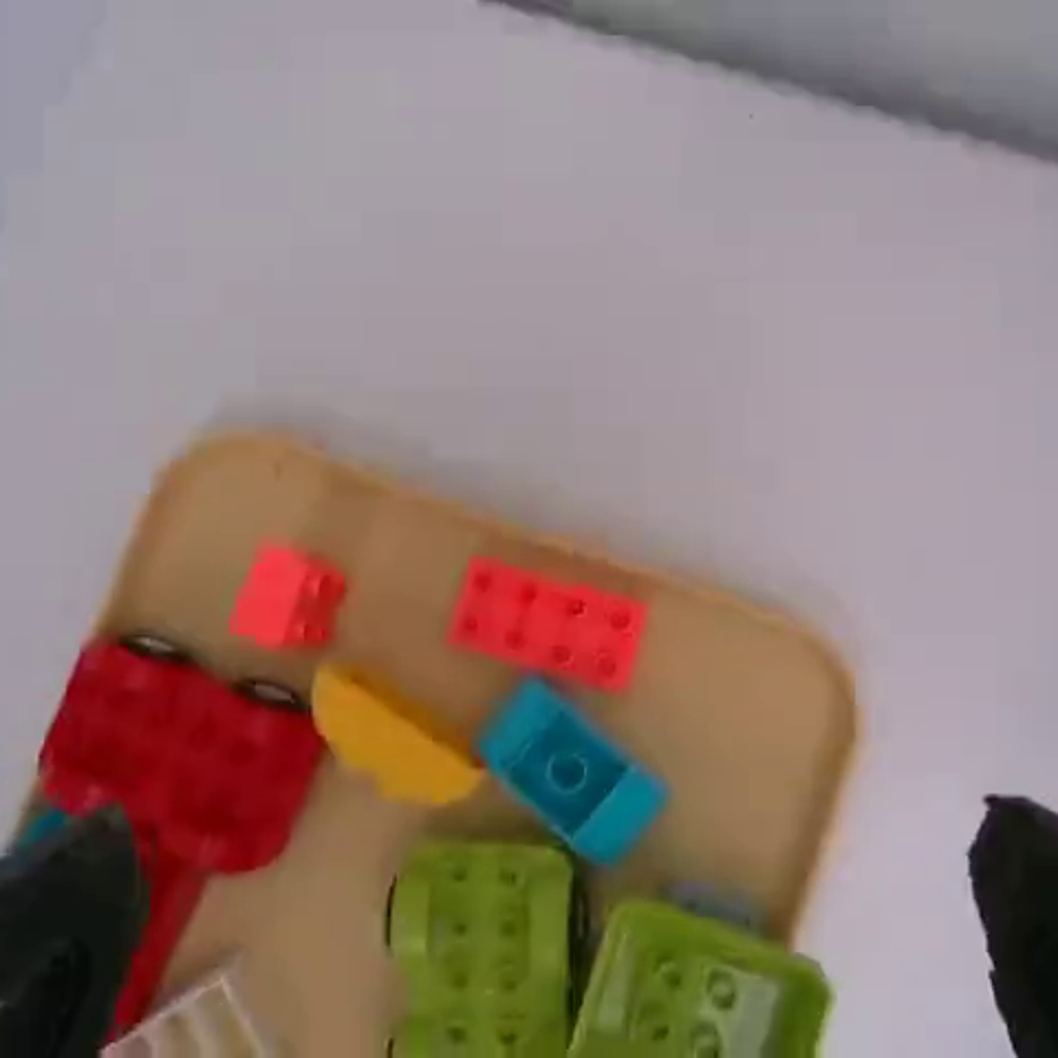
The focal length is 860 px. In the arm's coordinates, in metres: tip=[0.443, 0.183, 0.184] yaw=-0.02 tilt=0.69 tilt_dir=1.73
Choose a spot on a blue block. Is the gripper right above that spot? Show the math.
Blue block: pixel (574, 772)
Spot straight below the gripper: (645, 772)
Error right in the image ≈ -0.023 m
Error up in the image ≈ 0.000 m
Image right, in the arm's axes = (cos(yaw), sin(yaw)) = (cos(-0.02), sin(-0.02)) = (1.000, -0.020)
Image up, in the arm's axes = (-sin(yaw), cos(yaw)) = (0.020, 1.000)
Move = error right · image right + error up · image up = -0.023 · (1.000, -0.020) + 0.000 · (0.020, 1.000) = (-0.023, 0.000) m
New position = tip + move = (0.443, 0.183) + (-0.023, 0.000) = (0.420, 0.183) m
Length of the move = √((-0.023)² + 0.000²) = 0.023 m
Lined up (within 0.02 m)? 0.023 ≥ 0.02, so no
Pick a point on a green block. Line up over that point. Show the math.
Green block: pixel (702, 992)
Spot straight below the gripper: (645, 772)
Error right in the image ≈ 0.016 m
Error up in the image ≈ -0.064 m
Image right, in the arm's axes = (cos(yaw), sin(yaw)) = (cos(-0.02), sin(-0.02)) = (1.000, -0.020)
Image up, in the arm's axes = (-sin(yaw), cos(yaw)) = (0.020, 1.000)
Move = error right · image right + error up · image up = 0.016 · (1.000, -0.020) + (-0.064) · (0.020, 1.000) = (0.015, -0.064) m
New position = tip + move = (0.443, 0.183) + (0.015, -0.064) = (0.458, 0.119) m
Length of the move = √(0.015² + (-0.064)²) = 0.066 m
Lined up before the move (within 0.02 m)? 0.066 ≥ 0.02, so no
